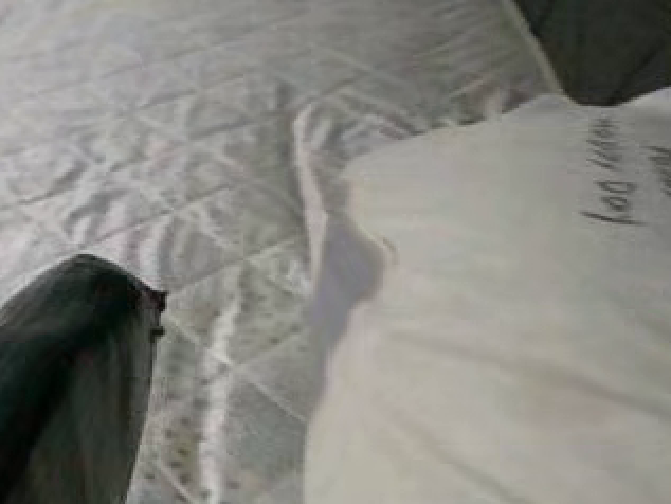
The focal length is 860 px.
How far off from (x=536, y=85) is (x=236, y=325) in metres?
0.527

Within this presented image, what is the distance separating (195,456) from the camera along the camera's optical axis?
54.1cm

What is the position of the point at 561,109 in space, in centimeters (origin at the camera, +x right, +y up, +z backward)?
(16.7, 10.5, -63.1)

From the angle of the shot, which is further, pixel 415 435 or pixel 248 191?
pixel 248 191

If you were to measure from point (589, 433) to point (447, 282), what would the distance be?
12.5 cm

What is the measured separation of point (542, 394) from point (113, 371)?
31.5 cm

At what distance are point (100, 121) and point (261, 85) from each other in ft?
0.607

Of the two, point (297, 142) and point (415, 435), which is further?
point (297, 142)

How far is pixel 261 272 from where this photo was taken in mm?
697

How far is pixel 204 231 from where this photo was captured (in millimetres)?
739

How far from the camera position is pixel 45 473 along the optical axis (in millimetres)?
70

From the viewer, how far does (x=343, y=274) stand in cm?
54.6

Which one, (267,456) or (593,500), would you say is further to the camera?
(267,456)

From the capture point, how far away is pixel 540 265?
0.444 metres

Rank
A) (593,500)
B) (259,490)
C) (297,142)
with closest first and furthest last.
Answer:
(593,500)
(259,490)
(297,142)

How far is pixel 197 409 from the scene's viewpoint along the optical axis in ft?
1.885

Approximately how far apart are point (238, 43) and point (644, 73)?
0.501 metres

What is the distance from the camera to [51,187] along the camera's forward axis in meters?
0.783

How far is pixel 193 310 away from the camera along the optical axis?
654 millimetres

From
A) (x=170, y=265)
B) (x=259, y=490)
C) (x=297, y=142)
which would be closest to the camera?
(x=259, y=490)

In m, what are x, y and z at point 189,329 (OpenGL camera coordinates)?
(-0.108, -0.058, -0.638)

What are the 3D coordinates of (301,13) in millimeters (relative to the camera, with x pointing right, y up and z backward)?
(-45, 314, -1145)

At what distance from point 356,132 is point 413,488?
57.1 centimetres
